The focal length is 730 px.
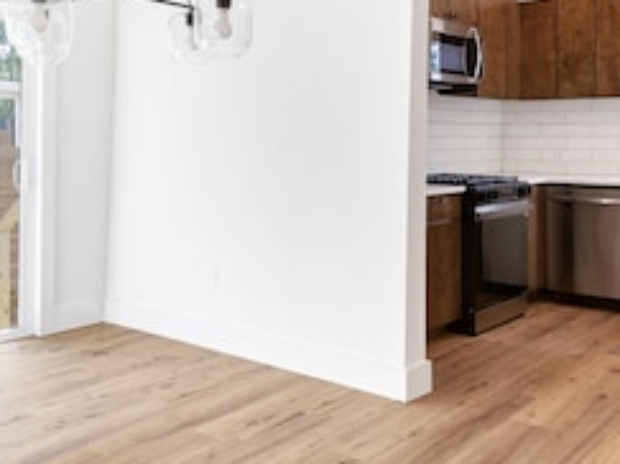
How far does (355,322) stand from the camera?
377 cm

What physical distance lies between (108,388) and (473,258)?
92.1 inches

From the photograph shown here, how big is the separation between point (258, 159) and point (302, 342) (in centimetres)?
102

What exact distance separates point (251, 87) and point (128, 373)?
5.49ft

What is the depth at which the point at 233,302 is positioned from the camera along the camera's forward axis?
4274 mm

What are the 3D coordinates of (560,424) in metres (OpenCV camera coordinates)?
(1.09, 0.82, 3.39)

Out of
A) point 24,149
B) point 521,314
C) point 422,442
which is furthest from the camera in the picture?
point 521,314

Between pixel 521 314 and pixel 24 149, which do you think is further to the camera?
pixel 521 314

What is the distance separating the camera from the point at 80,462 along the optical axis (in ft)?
9.71

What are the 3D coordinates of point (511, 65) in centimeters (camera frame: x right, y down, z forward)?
(169, -143, 603)

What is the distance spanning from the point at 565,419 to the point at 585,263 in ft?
7.84

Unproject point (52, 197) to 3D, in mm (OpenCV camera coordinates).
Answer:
(-1633, -237, 4584)

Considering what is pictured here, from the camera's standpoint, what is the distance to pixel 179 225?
14.8 feet

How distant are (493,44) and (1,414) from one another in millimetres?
4358

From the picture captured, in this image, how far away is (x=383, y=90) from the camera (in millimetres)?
3522

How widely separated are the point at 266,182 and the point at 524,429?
177 centimetres

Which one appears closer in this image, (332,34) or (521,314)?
(332,34)

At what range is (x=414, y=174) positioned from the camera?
139 inches

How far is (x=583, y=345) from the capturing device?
4640 mm

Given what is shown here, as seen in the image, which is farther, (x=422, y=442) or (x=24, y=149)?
(x=24, y=149)

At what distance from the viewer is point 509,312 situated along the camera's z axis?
5.13 meters

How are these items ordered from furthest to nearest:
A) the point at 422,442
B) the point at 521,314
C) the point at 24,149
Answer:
the point at 521,314, the point at 24,149, the point at 422,442

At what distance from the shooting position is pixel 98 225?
192 inches
